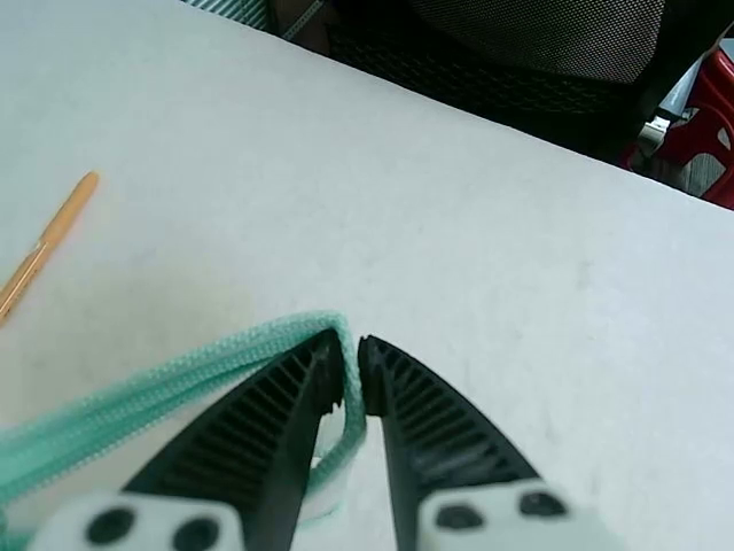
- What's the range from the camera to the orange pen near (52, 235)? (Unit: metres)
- 0.305 metres
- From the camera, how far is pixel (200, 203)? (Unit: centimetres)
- 32.2 centimetres
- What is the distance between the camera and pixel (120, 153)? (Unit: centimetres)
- 33.0 centimetres
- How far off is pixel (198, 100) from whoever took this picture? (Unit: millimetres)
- 350 millimetres
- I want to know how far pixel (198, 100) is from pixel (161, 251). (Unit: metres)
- 0.113 metres
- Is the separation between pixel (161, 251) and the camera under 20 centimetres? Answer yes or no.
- No
